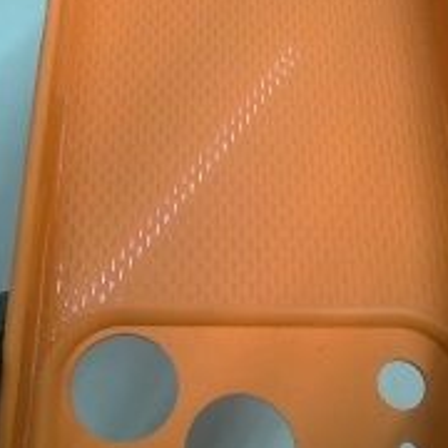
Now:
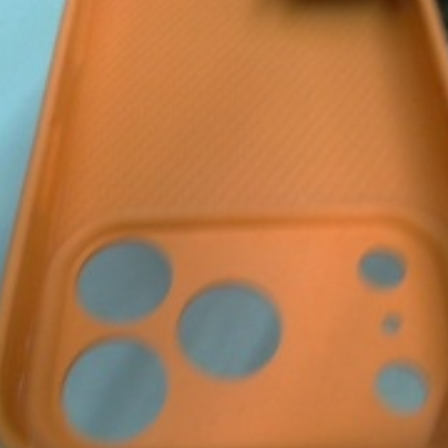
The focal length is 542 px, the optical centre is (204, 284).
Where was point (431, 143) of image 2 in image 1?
moved
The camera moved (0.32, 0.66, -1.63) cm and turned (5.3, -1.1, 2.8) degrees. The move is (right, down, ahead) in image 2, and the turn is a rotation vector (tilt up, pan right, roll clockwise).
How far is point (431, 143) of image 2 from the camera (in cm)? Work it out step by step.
Same point in image 1: it moved, so can't triangulate
Depth by eye ≈ 11.8 cm
